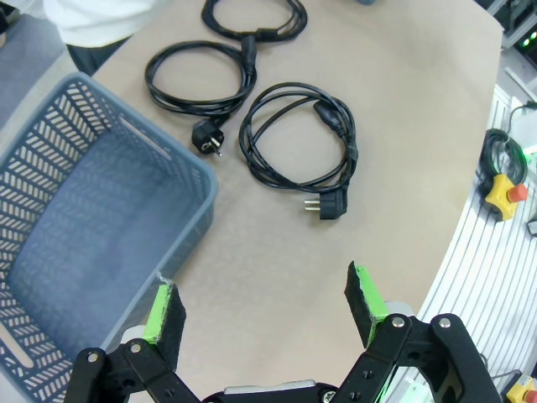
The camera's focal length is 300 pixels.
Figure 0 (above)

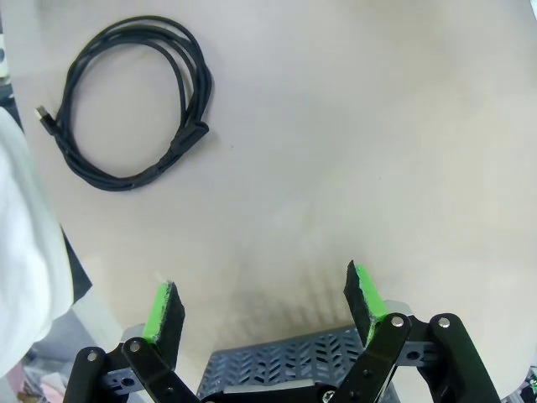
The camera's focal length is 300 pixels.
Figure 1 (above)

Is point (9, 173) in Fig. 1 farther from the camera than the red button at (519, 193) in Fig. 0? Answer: no
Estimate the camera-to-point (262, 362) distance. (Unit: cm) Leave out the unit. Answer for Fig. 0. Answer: 34.0
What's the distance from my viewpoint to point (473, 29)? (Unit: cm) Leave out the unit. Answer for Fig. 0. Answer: 51.9
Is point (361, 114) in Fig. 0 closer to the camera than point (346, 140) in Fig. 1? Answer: no
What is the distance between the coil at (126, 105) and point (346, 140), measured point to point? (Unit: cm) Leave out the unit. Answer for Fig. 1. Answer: 20.4
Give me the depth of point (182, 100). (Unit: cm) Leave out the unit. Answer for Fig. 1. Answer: 24.1
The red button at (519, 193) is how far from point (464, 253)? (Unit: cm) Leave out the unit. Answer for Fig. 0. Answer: 17.7
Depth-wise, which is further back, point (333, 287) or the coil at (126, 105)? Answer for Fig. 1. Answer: point (333, 287)
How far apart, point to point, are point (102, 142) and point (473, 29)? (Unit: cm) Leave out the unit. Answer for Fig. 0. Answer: 80.5
